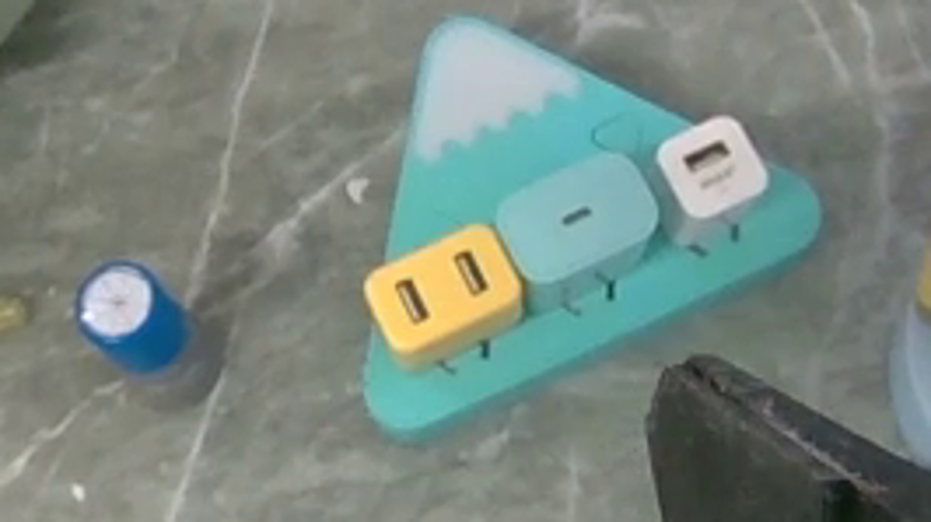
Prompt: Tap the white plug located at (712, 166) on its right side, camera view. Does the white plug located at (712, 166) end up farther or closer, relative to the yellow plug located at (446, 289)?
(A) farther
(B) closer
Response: (B) closer

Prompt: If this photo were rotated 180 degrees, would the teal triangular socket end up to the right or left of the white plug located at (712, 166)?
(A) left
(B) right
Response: (B) right

